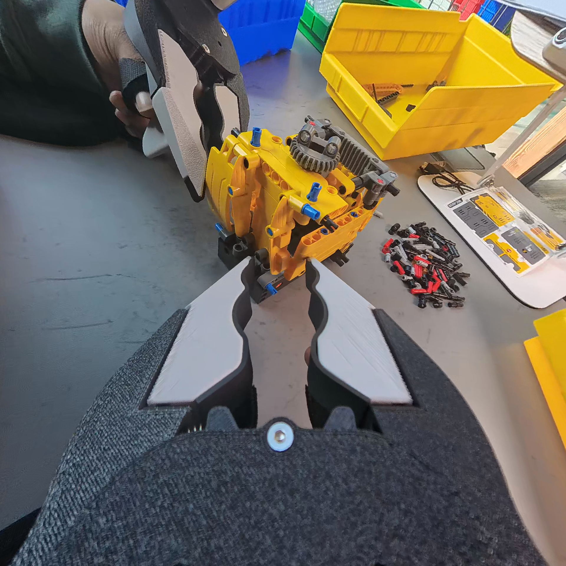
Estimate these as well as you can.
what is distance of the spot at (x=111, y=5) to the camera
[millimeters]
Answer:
about 172 mm
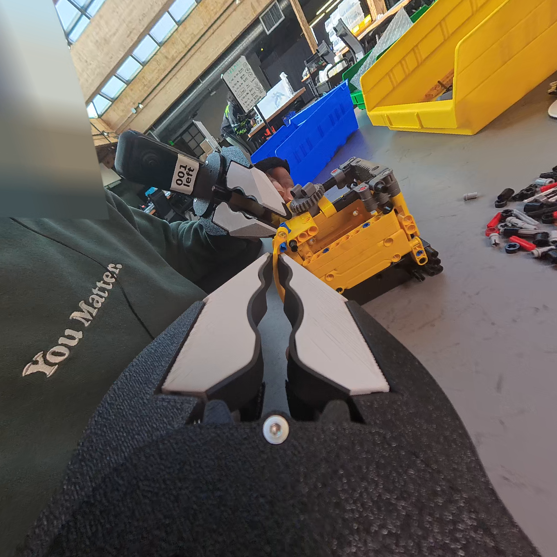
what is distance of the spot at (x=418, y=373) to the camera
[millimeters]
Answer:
about 68 mm
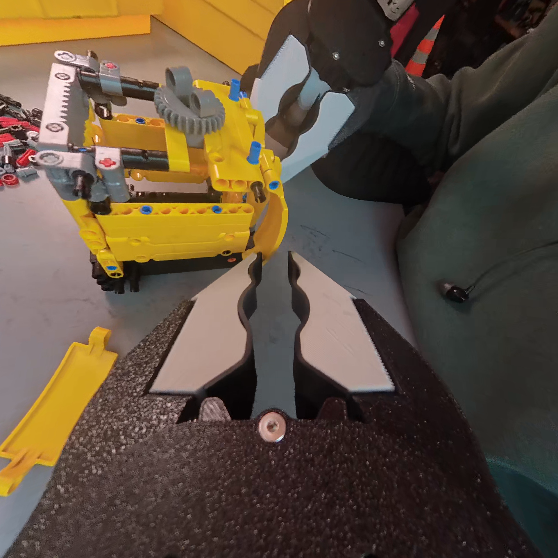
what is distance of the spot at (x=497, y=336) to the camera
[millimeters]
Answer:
about 160 mm
